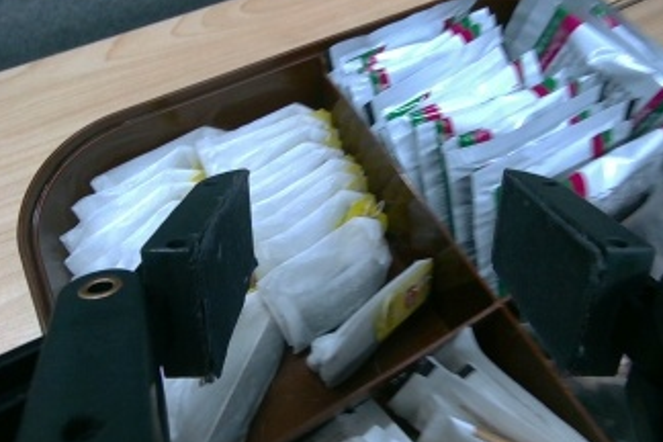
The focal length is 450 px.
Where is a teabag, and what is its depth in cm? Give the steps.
Position in the image: (318, 287)
Edges: (275, 317), (385, 247)
Size in pixels = sqrt((385 - 275)^2 + (317 - 247)^2) = 130 px
Physical size ≈ 5.4 cm
Distance from the camera = focal length * physical size / size in pixels = 450 * 5.4 / 130 = 18.7 cm
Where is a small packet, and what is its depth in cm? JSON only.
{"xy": [342, 348], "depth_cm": 15.2}
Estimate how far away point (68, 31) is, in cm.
116.9
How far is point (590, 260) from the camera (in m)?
0.07
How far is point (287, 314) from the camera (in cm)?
16.7
